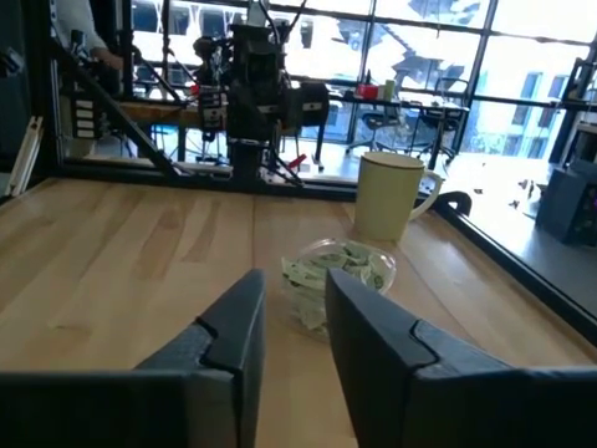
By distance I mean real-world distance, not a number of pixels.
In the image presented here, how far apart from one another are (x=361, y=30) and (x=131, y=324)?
15.605ft

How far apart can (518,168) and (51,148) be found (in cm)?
481.9

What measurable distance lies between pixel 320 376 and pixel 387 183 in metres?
0.344

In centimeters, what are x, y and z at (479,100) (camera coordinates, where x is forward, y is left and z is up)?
(469.1, -201.3, 138.6)

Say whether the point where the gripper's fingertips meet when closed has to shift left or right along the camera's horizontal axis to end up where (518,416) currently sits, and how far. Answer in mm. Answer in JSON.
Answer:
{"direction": "right", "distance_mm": 20}

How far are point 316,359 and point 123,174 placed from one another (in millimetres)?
536

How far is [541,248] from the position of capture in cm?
298.6

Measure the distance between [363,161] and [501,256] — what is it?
23.6cm

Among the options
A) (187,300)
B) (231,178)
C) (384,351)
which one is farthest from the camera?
(231,178)

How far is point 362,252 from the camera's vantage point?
43.9 centimetres

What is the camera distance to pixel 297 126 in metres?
0.586

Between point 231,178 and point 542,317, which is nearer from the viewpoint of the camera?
point 542,317

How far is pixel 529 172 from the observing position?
4469mm

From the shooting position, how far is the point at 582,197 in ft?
9.987

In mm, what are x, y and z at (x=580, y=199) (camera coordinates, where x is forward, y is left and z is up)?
(3051, -2008, 174)

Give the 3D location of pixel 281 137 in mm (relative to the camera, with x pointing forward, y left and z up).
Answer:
(584, 25, 124)

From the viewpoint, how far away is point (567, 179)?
10.470 feet

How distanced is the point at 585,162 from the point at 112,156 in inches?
141.01

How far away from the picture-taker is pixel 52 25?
61.1 centimetres

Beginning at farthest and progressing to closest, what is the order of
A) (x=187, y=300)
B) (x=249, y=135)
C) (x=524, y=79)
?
(x=524, y=79) → (x=249, y=135) → (x=187, y=300)

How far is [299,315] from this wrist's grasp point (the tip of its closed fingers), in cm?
28.5

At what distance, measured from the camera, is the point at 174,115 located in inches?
64.16

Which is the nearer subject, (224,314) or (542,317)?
(224,314)

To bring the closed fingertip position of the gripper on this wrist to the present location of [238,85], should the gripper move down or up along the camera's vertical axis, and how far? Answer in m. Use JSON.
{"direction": "up", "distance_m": 0.214}

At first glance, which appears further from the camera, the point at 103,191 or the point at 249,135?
the point at 103,191

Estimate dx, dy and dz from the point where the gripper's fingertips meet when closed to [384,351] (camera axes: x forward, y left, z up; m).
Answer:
(-0.038, -0.013, -0.004)

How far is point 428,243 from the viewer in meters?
0.637
